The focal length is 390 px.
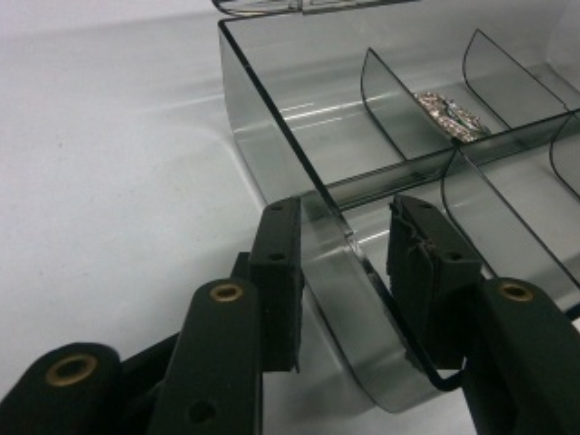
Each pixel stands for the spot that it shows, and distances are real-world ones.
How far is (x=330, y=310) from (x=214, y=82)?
0.409 ft

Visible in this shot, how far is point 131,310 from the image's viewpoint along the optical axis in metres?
0.117

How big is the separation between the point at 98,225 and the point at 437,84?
0.529 feet

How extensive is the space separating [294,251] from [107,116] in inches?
4.76

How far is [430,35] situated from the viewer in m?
0.167

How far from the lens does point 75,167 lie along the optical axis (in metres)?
0.145

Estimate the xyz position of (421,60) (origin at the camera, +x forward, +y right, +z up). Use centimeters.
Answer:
(17.8, 6.1, 7.2)

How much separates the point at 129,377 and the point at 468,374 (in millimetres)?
57

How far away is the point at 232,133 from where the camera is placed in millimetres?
158

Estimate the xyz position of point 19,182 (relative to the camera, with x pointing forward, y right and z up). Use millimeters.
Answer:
(140, -94, 12)

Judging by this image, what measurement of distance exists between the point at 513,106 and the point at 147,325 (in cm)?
17.9

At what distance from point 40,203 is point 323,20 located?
11.7cm

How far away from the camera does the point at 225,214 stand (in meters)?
0.138

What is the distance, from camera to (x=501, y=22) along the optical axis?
0.588ft

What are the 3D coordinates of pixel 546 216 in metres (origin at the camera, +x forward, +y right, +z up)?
(0.147, 0.100, 0.000)

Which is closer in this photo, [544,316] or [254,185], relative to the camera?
[544,316]

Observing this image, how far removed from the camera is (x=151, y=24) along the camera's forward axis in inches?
7.92

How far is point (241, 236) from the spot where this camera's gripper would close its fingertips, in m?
0.037

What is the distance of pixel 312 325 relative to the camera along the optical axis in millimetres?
109

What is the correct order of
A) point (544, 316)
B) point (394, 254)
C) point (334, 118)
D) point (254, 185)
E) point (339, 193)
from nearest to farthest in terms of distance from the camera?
1. point (544, 316)
2. point (394, 254)
3. point (339, 193)
4. point (254, 185)
5. point (334, 118)

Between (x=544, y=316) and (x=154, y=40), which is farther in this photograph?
(x=154, y=40)

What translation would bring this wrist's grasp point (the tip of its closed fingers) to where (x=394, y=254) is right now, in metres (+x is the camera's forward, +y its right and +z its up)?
(-0.020, 0.009, -0.001)

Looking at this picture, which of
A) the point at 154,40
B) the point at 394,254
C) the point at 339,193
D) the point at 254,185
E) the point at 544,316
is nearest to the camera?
the point at 544,316

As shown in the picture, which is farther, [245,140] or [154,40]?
[154,40]

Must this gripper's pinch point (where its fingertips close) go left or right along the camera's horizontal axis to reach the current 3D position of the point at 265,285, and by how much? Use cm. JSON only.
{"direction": "left", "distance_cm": 2.0}

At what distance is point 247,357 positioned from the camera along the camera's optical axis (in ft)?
0.179

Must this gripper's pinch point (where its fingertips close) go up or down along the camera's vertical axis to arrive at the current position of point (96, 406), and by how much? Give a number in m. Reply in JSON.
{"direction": "down", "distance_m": 0.017}
